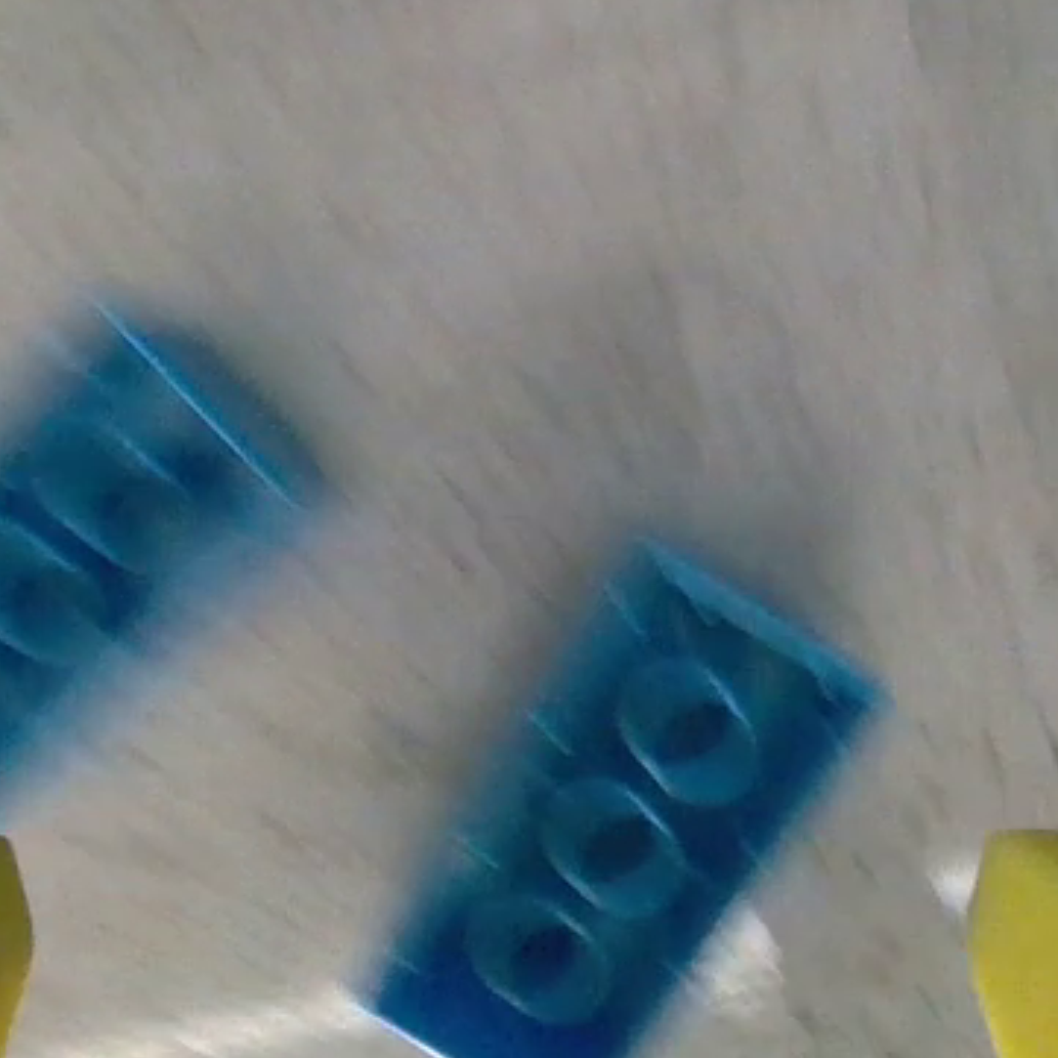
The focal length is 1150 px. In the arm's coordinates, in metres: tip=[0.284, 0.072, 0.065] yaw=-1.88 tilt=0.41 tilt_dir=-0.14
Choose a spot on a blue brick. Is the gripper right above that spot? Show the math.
Blue brick: pixel (693, 725)
Going straight down, the gripper lands at: (518, 748)
Error right in the image ~ 0.020 m
Error up in the image ~ 0.004 m
Image right, in the arm's axes = (cos(yaw), sin(yaw)) = (cos(-1.88), sin(-1.88)) = (-0.304, -0.953)
Image up, in the arm's axes = (-sin(yaw), cos(yaw)) = (0.953, -0.304)
Move = error right * image right + error up * image up = 0.020 * (-0.304, -0.953) + 0.004 * (0.953, -0.304) = (-0.002, -0.020) m
Goal = tip + move = (0.284, 0.072) + (-0.002, -0.020) = (0.282, 0.052) m
Length of the move = sqrt((-0.002)**2 + (-0.020)**2) = 0.02010 m
Lined up (within 0.02 m)? 0.02010 >= 0.02, so no
